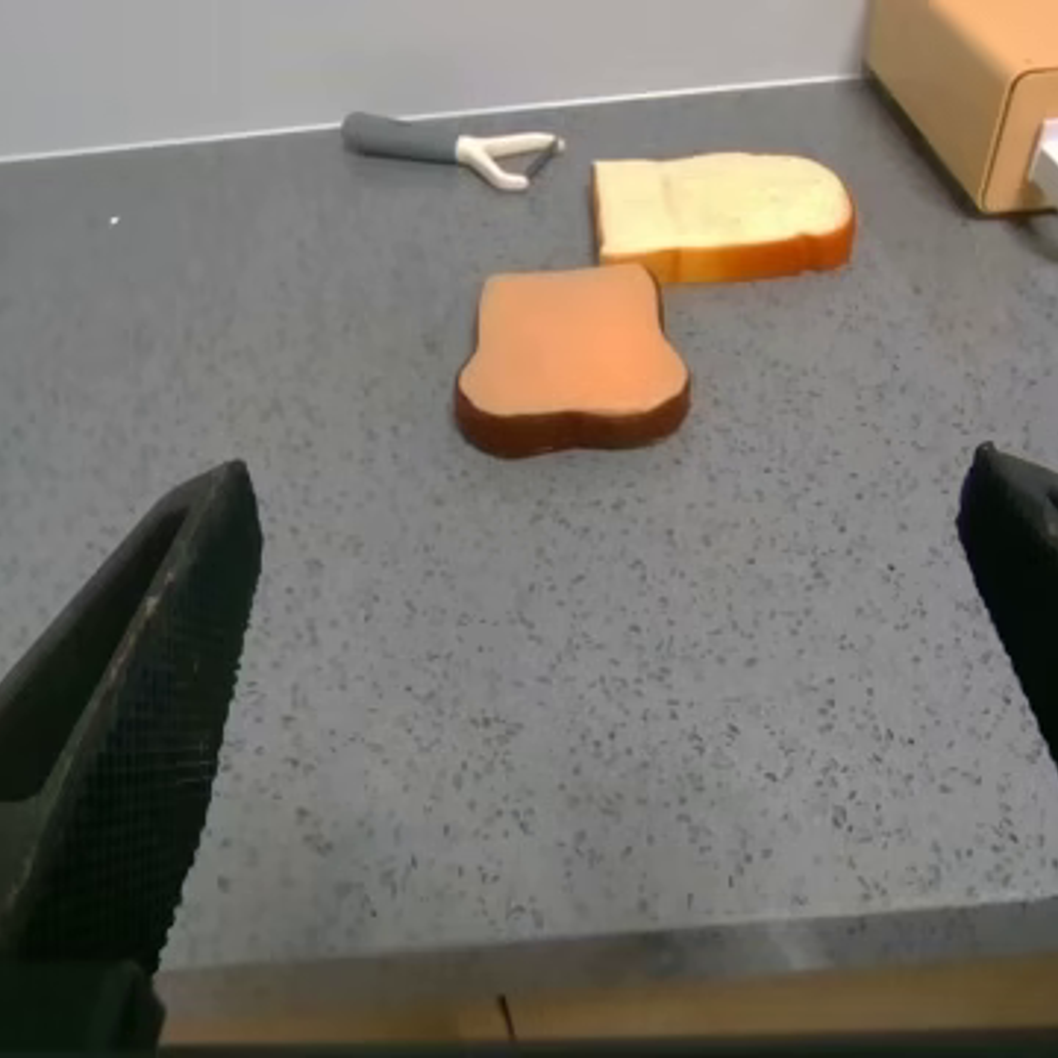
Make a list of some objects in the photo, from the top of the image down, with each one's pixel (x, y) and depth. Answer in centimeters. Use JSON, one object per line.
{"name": "gray handled peeler", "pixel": [365, 133], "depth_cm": 60.7}
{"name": "white bread slice", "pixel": [712, 216], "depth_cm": 48.3}
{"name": "brown bread slice", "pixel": [559, 360], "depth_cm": 40.1}

